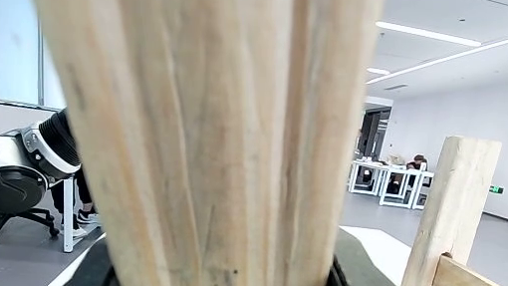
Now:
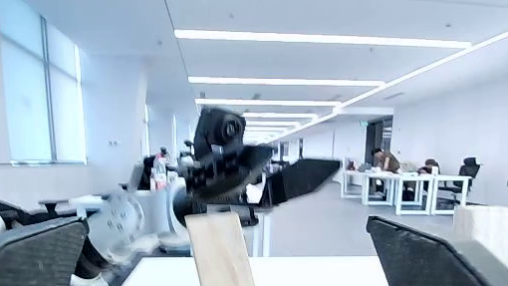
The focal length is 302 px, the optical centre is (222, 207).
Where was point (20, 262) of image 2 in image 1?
on the gripper
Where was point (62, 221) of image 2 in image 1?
on the gripper
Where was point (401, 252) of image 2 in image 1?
on the gripper
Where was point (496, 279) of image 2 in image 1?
on the gripper
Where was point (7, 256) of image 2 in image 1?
on the gripper
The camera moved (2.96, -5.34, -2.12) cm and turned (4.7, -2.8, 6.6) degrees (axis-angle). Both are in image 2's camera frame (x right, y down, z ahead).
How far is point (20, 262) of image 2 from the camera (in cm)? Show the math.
Same point in image 1: it moves with the camera, so can't triangulate
Estimated depth ≈ 6.6 cm
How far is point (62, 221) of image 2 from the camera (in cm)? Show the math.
Same point in image 1: it moves with the camera, so can't triangulate
Estimated depth ≈ 8.5 cm
